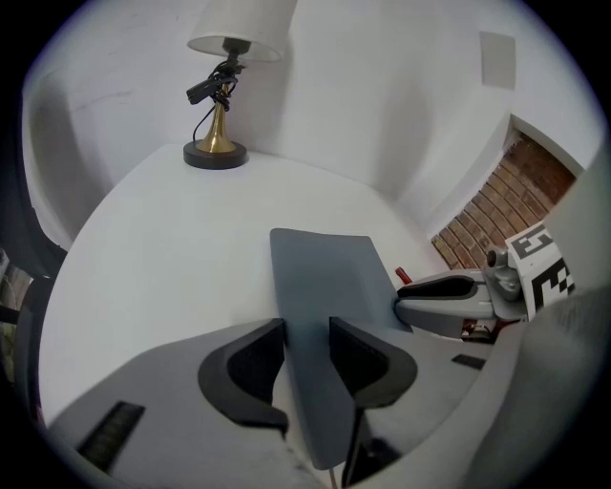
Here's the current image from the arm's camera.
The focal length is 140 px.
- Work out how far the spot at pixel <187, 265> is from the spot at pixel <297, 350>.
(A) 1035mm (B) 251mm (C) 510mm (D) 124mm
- D
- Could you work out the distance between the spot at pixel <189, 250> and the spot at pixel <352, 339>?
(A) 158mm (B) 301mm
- A
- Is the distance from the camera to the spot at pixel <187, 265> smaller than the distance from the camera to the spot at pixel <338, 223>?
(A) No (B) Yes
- B
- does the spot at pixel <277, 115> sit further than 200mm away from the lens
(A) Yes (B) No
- A
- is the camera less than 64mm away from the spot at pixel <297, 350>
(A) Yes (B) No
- B
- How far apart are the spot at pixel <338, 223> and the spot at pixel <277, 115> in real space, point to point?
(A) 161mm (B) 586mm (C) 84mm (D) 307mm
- D
